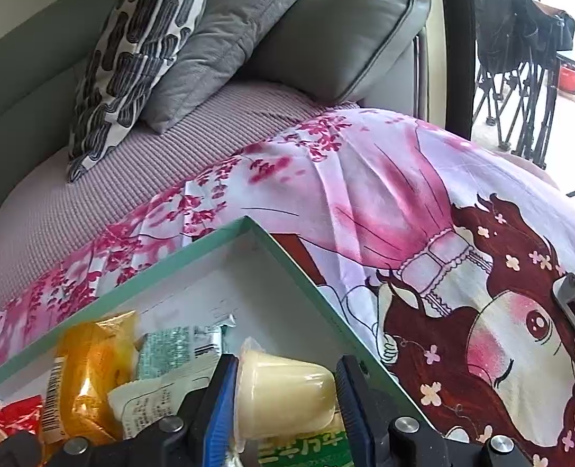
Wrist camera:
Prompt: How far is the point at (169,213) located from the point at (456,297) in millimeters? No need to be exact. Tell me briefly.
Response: The distance is about 265 mm.

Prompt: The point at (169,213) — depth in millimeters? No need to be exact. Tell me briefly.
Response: About 311 mm from the camera.

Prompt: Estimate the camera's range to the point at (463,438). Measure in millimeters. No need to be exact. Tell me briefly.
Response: 117 mm from the camera.

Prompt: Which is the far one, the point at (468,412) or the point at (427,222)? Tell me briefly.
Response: It would be the point at (427,222).

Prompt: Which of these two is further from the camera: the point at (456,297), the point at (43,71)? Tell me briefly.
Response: The point at (43,71) lies farther out.

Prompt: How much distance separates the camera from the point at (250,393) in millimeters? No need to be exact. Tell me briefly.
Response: Somewhere near 103 mm.

